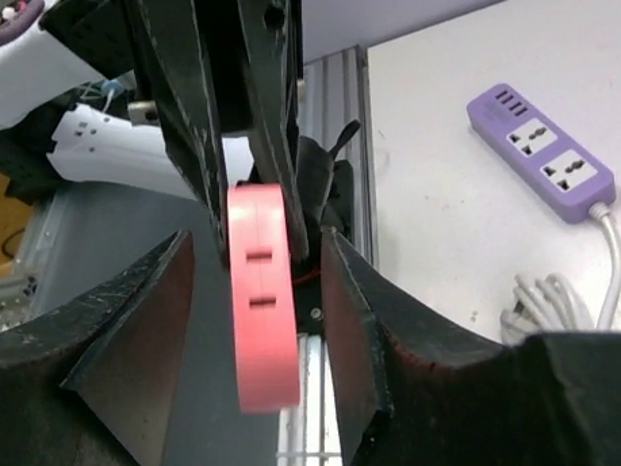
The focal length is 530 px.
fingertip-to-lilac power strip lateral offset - Right: 25.8 centimeters.
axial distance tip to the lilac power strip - 20.7 centimeters.
